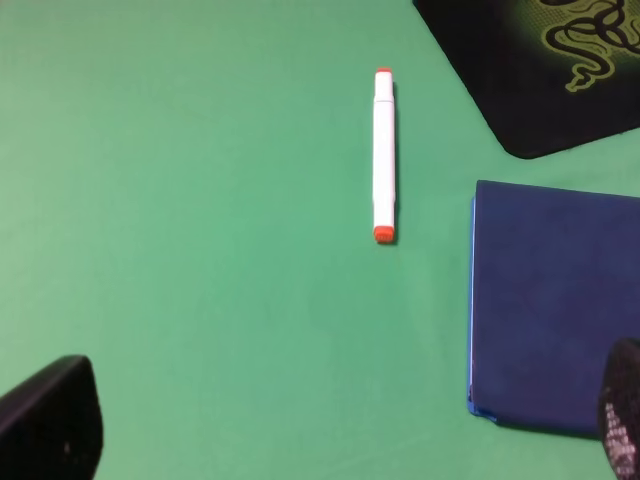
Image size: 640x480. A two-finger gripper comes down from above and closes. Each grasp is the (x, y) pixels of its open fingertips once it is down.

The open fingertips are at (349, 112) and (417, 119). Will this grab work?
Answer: Yes

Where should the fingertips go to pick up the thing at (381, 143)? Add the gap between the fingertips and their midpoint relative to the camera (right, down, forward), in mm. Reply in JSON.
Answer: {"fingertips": [[358, 153], [407, 154]], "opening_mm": 36, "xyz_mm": [42, -66, 444]}

